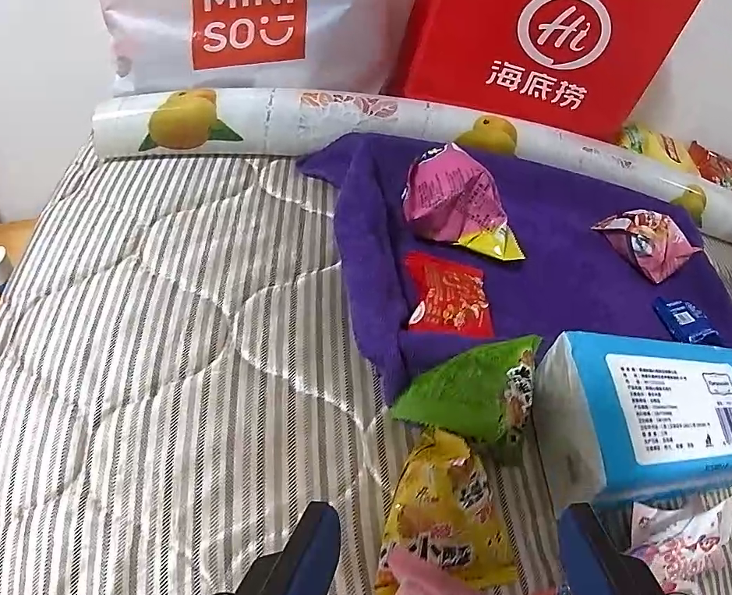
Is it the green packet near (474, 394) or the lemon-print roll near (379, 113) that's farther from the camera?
The lemon-print roll
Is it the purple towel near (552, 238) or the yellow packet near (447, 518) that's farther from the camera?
The purple towel
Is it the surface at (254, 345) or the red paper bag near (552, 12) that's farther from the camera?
The red paper bag near (552, 12)
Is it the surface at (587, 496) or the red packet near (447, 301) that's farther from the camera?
The red packet near (447, 301)
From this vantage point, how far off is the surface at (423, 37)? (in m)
0.370 m
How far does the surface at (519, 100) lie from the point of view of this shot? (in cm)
41.3 cm
